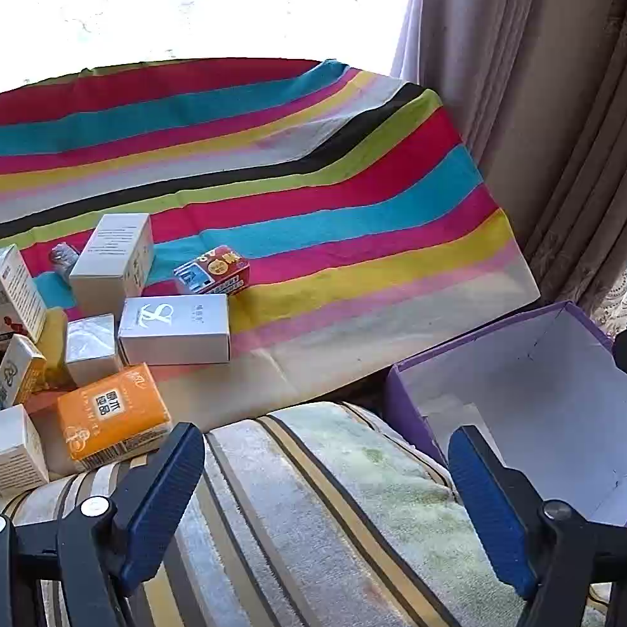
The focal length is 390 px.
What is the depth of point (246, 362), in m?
0.301
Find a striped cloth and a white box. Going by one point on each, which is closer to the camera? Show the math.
Striped cloth: at (336, 175), depth ≈ 55.1 cm
White box: at (184, 327), depth ≈ 27.0 cm
Depths: 27.0 < 55.1
Closer to the camera: white box
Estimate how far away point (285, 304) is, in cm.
35.2
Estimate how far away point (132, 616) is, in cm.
4.9
